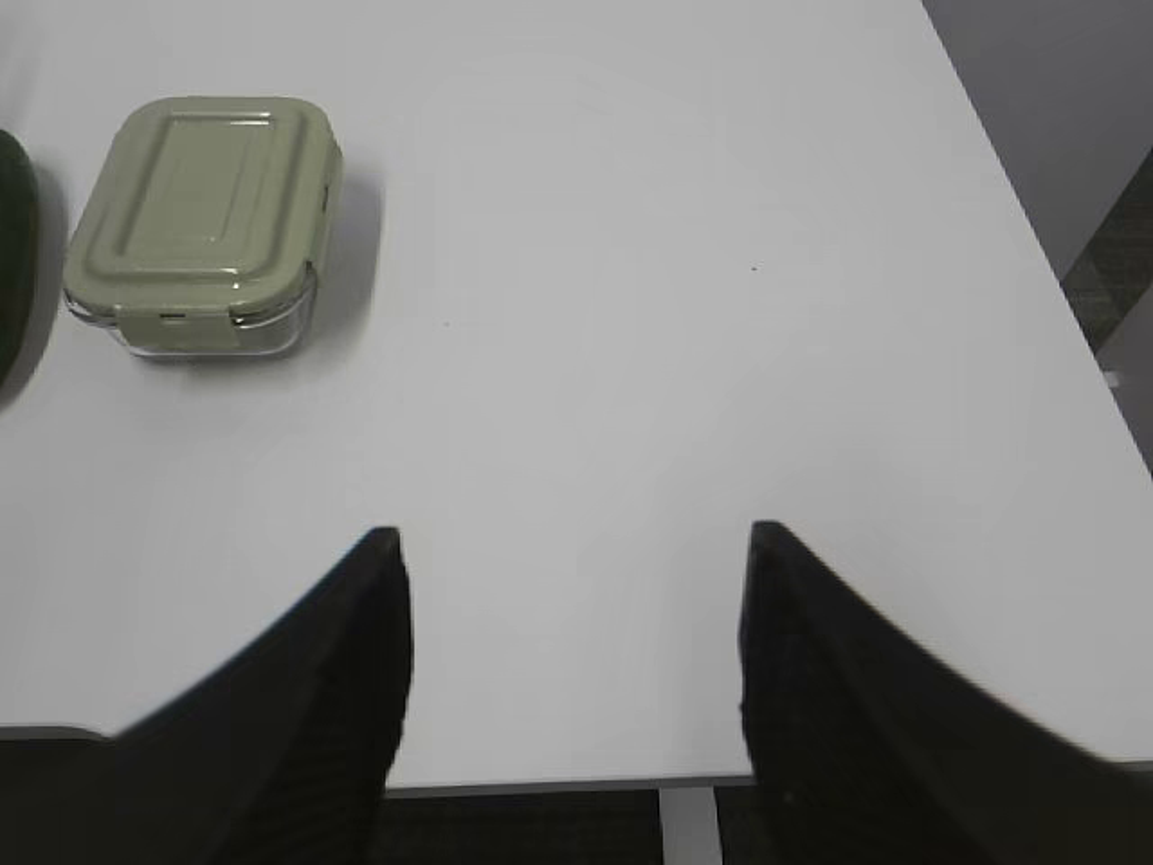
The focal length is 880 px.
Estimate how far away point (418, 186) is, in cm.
49.7
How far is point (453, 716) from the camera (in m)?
0.329
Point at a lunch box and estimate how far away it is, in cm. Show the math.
Location: (204, 218)
Endpoints: (89, 200), (324, 249)
Apparent size = sqrt((324 - 89)^2 + (249 - 200)^2) = 240 px
Real size: about 10.1 cm
Depth = focal length * real size / apparent size = 880 * 10.1 / 240 = 37.0 cm
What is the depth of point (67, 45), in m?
0.542
